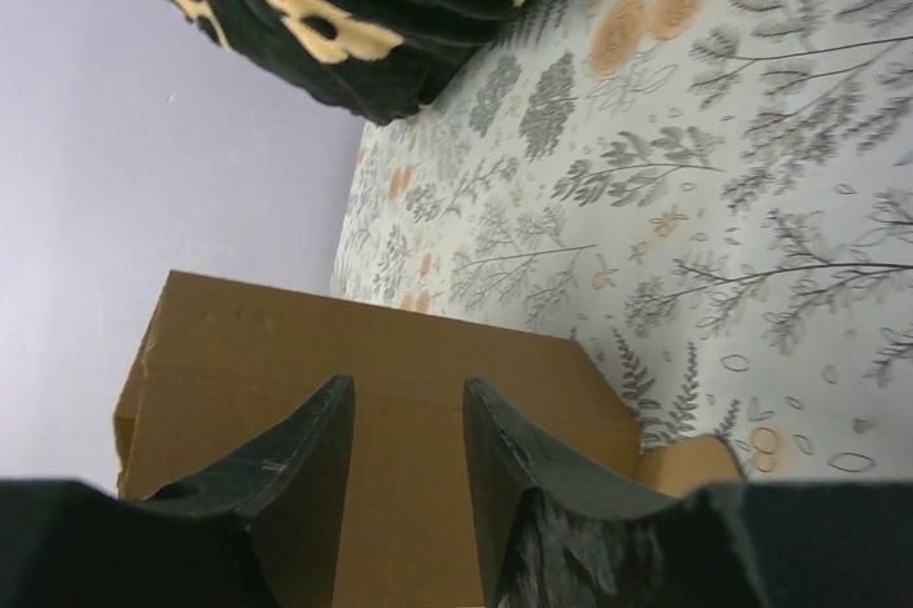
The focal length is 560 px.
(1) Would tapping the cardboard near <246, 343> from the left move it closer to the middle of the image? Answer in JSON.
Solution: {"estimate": "yes"}
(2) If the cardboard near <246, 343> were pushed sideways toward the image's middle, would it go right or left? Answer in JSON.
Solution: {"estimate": "right"}
